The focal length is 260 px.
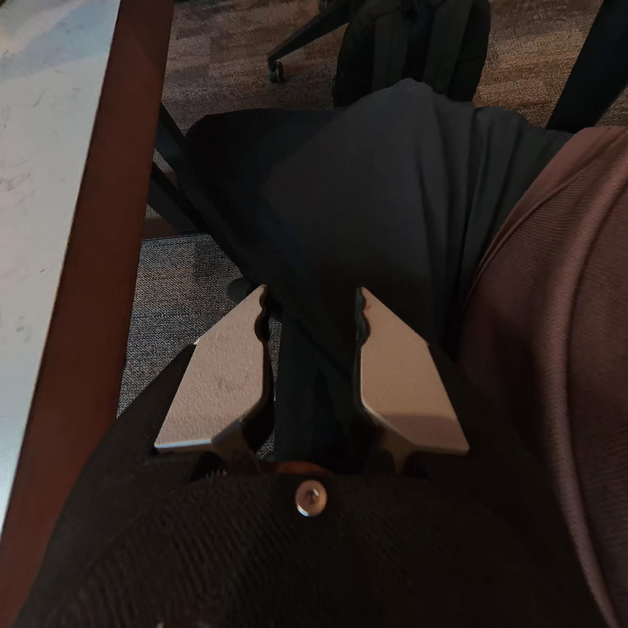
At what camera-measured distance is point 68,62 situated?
0.389 feet

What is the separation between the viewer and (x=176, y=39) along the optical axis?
3.709 feet

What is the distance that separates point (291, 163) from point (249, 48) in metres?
1.32

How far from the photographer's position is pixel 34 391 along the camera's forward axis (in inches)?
3.17

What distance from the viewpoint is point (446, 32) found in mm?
470

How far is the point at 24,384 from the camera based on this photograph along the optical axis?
8.1cm

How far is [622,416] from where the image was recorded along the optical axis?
0.09 metres

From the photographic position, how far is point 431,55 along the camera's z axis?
490mm

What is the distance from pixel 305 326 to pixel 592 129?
225 millimetres

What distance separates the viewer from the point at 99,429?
0.321 ft

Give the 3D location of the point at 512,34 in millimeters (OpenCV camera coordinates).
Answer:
(711, -1004, 946)

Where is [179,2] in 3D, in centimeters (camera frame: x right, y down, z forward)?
(-60.8, -141.1, 119.3)

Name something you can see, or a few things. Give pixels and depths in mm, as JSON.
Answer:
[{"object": "black chair seat", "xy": [238, 153], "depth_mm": 195}]

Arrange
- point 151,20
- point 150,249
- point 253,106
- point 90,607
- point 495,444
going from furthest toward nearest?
point 253,106, point 150,249, point 151,20, point 495,444, point 90,607

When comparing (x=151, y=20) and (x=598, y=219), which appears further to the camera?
(x=151, y=20)

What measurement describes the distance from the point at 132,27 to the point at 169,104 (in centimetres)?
123.1

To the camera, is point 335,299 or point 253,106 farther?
point 253,106

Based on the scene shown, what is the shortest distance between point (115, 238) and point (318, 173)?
0.13 m
